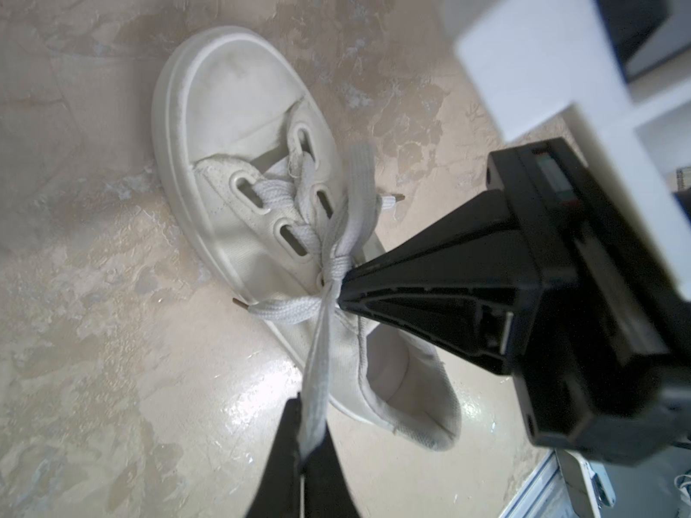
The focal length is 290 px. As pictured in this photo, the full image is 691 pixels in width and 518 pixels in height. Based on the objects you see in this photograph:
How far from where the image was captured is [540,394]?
0.388 feet

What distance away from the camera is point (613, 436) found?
0.319ft

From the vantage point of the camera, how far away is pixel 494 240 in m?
0.111

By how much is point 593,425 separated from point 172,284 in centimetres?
19.2

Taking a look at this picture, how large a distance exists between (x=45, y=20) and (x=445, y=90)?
0.277 meters

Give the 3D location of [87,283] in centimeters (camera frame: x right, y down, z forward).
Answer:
(-14.3, 1.3, 14.2)

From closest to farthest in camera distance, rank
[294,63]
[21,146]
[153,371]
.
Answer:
1. [21,146]
2. [153,371]
3. [294,63]

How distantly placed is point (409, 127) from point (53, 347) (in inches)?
11.03

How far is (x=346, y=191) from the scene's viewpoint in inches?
6.00

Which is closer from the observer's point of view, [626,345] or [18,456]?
[626,345]

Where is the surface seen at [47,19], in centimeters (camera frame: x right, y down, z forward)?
(-15.0, -11.3, 12.2)

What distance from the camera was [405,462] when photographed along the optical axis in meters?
0.288

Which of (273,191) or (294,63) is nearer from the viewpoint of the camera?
(273,191)

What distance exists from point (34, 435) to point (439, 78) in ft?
1.195

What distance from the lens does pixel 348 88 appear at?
8.49 inches

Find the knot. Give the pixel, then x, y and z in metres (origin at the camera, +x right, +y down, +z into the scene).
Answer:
[335, 269], at (-0.006, 0.004, 0.134)

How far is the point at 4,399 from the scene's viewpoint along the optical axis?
12.8 cm

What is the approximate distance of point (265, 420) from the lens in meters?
0.208

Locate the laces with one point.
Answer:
[317,358]
